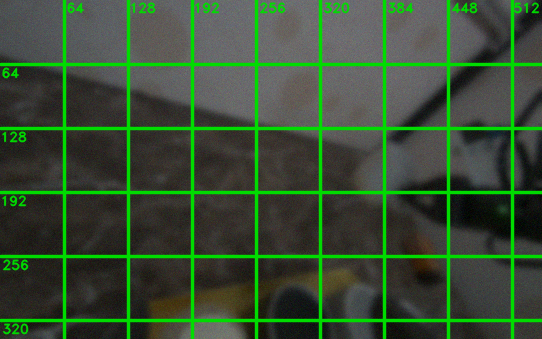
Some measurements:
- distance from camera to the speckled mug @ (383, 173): 0.432 m.
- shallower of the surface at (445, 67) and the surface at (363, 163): The surface at (363, 163).
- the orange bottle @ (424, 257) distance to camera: 0.546 m.
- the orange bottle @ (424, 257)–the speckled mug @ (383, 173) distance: 0.258 m.
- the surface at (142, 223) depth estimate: 0.316 m.
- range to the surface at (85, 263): 0.259 m.
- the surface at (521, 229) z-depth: 0.289 m.
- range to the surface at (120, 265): 0.275 m.
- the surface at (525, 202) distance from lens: 0.293 m.
